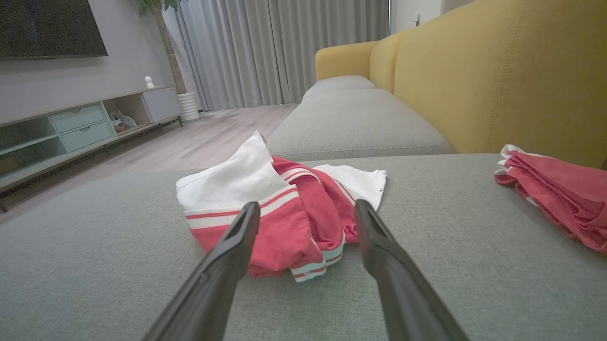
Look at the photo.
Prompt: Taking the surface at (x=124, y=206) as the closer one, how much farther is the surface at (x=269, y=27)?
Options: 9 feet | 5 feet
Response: 9 feet

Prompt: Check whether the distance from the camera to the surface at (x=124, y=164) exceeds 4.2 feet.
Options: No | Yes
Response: Yes

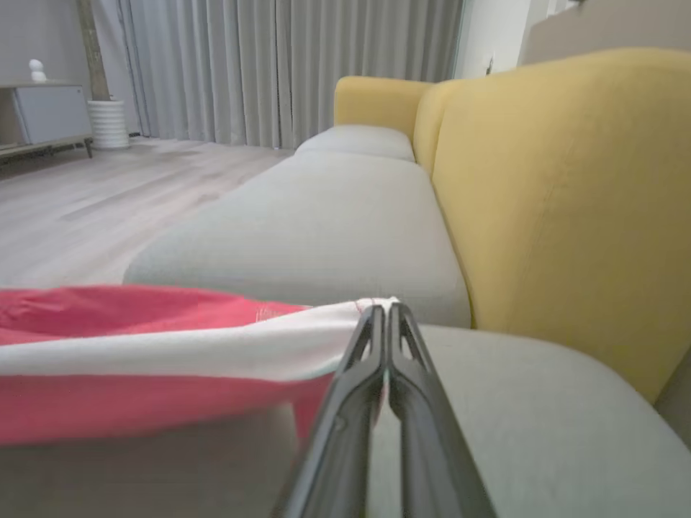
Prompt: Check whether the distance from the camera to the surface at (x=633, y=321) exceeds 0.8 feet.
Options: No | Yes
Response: Yes

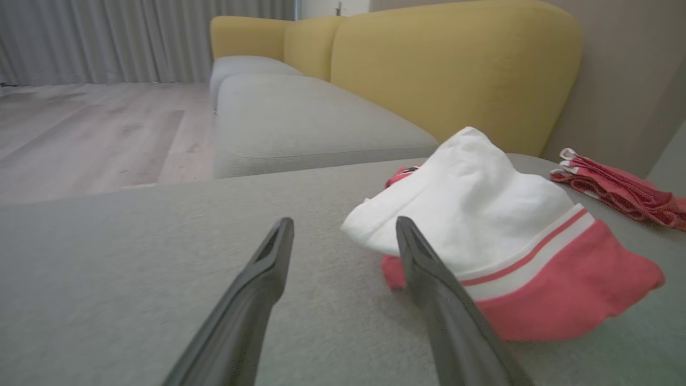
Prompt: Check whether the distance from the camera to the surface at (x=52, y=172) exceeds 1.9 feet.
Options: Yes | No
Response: Yes

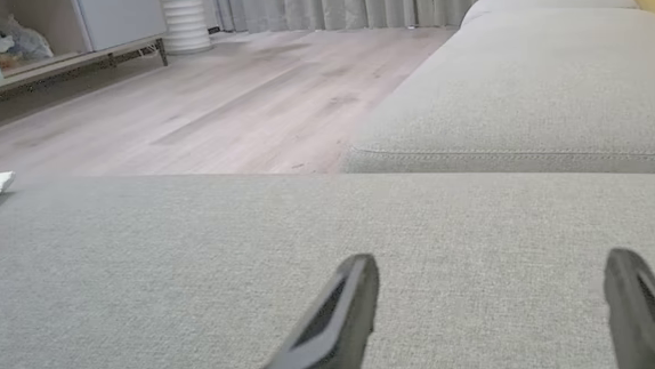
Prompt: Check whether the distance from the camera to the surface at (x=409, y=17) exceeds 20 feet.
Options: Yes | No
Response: No

